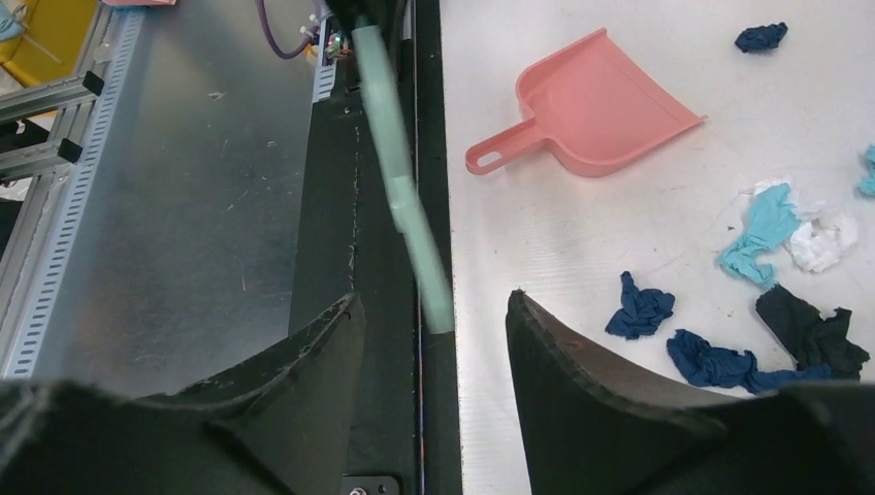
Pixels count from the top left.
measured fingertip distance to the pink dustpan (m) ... 0.352
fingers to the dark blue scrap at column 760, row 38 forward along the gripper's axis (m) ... 0.316
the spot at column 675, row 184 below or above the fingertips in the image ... above
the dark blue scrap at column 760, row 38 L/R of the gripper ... right
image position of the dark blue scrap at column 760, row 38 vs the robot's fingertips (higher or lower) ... higher
